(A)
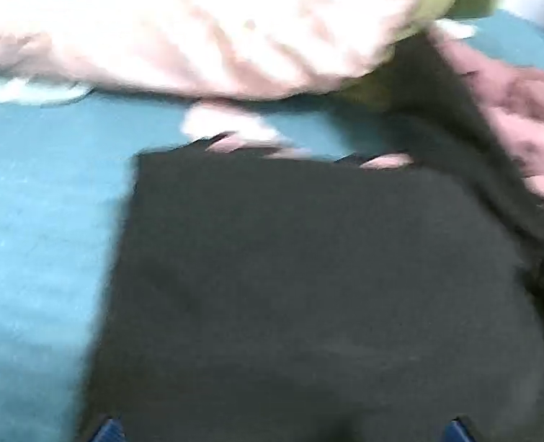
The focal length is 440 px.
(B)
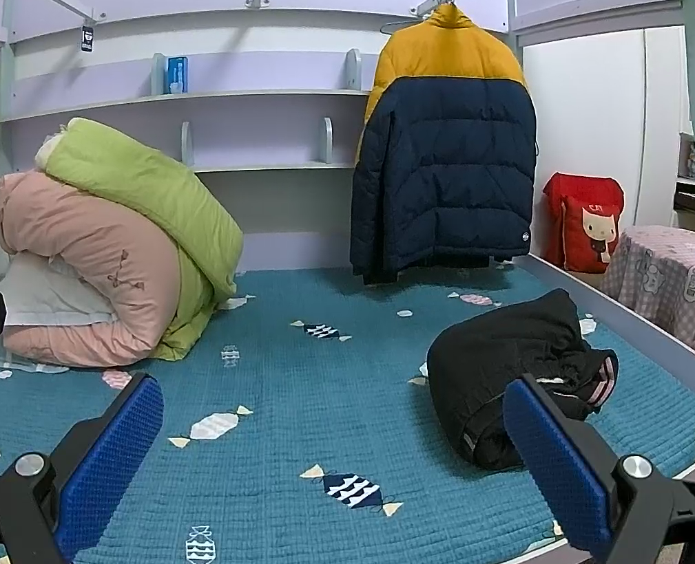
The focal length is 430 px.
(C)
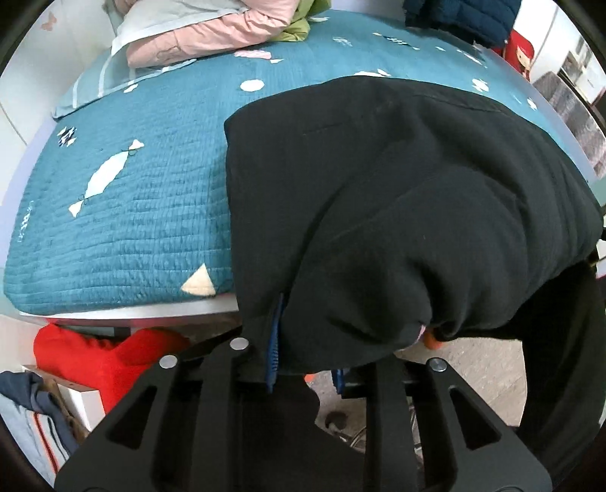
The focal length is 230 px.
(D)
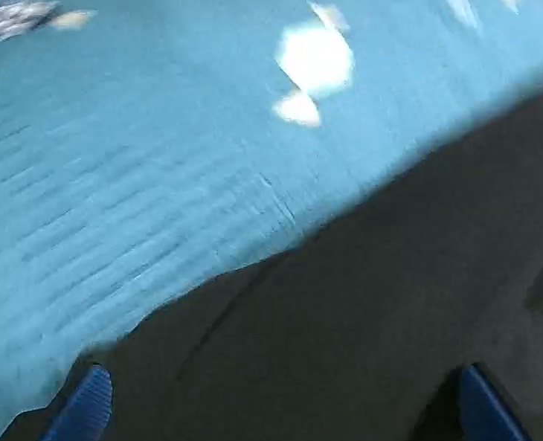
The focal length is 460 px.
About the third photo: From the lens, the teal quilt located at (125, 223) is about 25.4 cm away.
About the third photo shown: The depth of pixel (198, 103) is 38.5 cm.
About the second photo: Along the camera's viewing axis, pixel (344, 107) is 232.4 cm out.
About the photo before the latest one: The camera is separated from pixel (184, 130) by 34.9 cm.
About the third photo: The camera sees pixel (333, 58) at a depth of 49.6 cm.
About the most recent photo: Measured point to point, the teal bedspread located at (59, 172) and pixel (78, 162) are 1.9 cm apart.
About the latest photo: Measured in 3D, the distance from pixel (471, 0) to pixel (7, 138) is 67.0 cm.
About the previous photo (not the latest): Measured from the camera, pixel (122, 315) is 23.8 cm away.
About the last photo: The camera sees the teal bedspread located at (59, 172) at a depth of 37.3 cm.
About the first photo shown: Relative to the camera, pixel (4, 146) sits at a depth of 41.7 cm.
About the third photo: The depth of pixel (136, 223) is 25.5 cm.
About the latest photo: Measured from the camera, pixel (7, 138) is 38.2 cm away.
